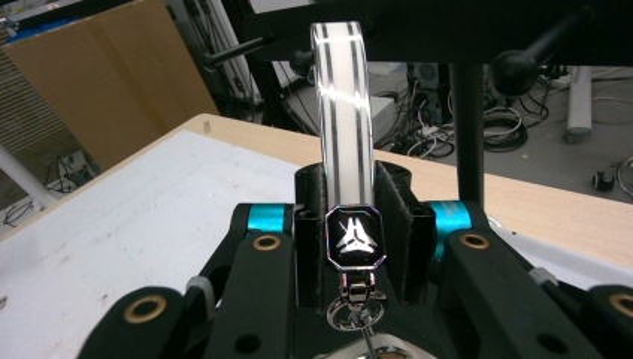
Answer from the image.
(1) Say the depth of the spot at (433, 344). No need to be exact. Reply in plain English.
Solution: It's 20 centimeters away.
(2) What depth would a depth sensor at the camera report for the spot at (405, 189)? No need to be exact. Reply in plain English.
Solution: 9 centimeters, roughly.
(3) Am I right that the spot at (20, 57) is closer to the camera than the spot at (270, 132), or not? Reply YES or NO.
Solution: NO.
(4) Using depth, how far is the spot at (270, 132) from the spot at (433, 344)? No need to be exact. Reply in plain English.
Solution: About 43 centimeters, straight-line.
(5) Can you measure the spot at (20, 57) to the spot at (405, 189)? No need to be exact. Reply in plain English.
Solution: Estimated: 198 centimeters.
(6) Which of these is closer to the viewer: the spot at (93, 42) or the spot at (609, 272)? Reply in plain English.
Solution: That would be the spot at (609, 272).
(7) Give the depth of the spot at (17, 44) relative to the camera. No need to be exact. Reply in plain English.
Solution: 142 centimeters or so.
